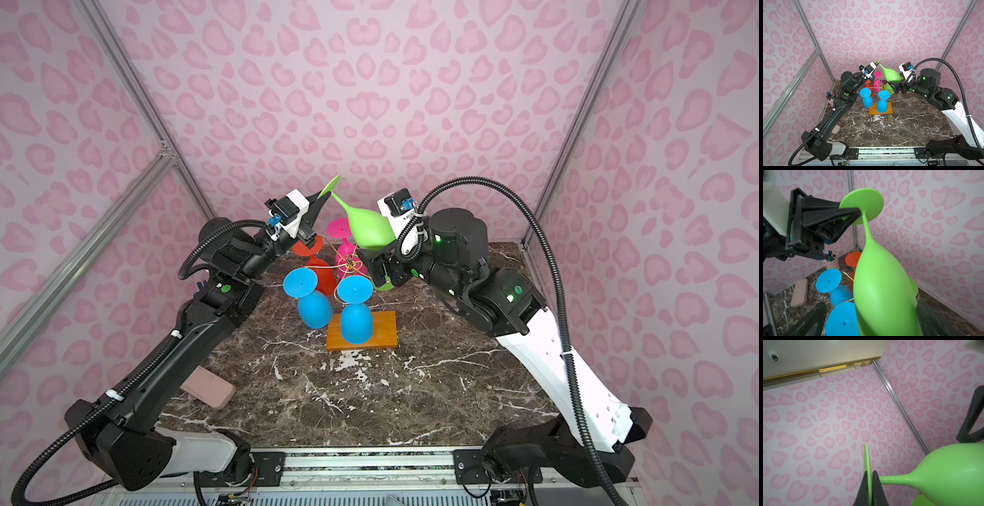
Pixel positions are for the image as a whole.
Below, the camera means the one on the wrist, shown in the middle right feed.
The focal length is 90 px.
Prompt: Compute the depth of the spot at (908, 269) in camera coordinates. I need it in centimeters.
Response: 69.0 cm.

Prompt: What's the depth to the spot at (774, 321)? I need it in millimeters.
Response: 461 mm.

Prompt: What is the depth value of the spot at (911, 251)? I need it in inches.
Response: 24.0 in.

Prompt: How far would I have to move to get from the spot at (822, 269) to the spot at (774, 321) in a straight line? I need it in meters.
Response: 0.349 m.

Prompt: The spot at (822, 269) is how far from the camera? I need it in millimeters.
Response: 719 mm.

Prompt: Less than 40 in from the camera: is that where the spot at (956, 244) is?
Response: Yes.

